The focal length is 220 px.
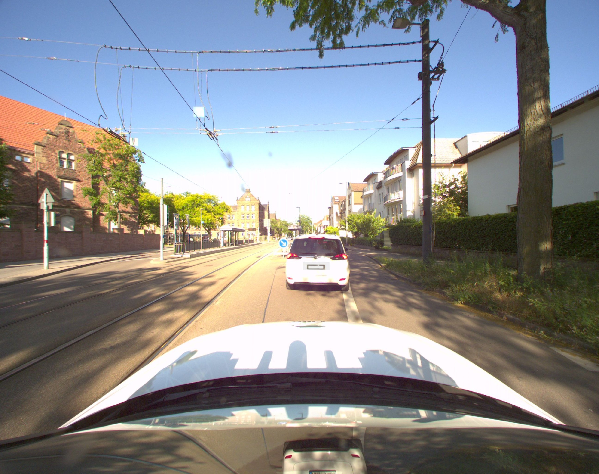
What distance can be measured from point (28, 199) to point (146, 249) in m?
14.6

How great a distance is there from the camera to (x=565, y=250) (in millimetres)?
6800

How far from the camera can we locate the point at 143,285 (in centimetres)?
768

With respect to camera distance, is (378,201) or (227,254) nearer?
(227,254)

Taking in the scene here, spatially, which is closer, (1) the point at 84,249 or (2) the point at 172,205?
(1) the point at 84,249

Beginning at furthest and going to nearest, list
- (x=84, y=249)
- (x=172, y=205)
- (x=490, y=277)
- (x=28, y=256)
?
(x=172, y=205), (x=84, y=249), (x=28, y=256), (x=490, y=277)

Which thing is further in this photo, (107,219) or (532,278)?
(107,219)

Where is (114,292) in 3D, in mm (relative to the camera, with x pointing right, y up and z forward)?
(-5653, -1681, 6713)

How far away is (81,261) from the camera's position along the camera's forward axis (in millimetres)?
15103

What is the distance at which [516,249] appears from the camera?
4776 mm

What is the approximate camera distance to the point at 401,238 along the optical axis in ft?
56.2

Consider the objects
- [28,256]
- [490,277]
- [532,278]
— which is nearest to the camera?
[532,278]

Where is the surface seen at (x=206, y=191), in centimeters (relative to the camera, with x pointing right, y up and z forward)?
(-2483, 1107, 5721)

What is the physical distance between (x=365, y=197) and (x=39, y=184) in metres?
45.7

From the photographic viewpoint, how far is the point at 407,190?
2471 centimetres

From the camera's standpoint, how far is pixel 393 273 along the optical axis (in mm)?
9418

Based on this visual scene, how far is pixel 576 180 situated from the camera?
10.5 m

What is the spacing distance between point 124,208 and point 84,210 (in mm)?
5272

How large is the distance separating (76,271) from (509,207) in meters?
27.7

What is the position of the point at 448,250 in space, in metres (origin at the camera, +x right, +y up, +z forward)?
(7.77, -0.80, 12.06)

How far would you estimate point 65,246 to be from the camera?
60.4ft

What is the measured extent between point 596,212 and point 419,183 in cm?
1851

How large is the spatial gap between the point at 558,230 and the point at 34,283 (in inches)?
705
